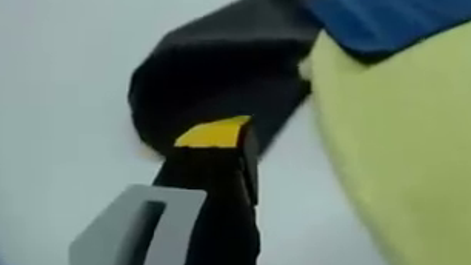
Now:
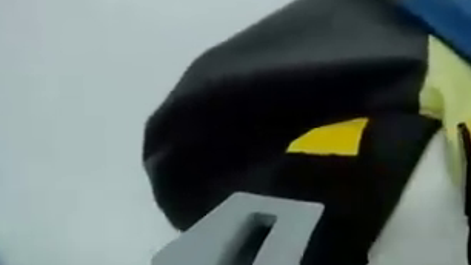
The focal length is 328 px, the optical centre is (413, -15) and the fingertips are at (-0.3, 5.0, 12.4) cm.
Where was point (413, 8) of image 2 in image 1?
[314, 9]
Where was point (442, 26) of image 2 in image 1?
[331, 23]
